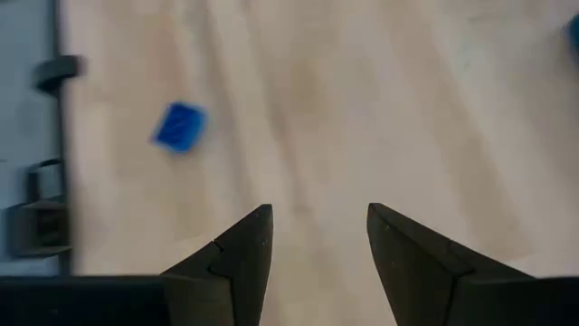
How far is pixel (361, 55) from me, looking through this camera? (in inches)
12.6 inches

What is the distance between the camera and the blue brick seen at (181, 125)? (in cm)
29.0 centimeters

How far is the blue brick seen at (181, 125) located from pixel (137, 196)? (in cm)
8.5 centimeters

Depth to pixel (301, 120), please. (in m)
0.306 meters

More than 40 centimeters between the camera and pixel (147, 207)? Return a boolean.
False

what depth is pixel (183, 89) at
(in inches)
12.8 inches

